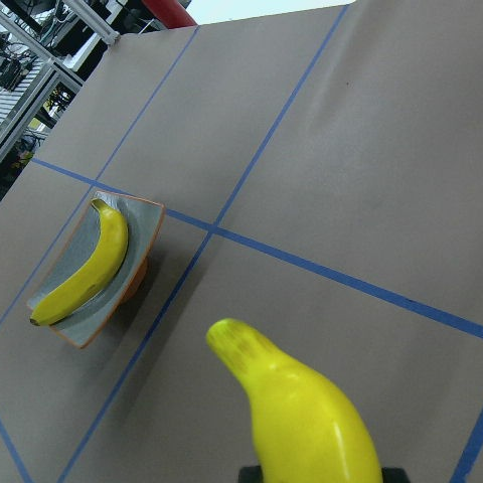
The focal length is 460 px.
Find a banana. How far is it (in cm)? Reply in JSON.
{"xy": [312, 438], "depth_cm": 14.1}
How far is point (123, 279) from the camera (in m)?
0.606
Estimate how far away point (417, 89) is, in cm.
53.7
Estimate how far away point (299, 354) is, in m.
0.460
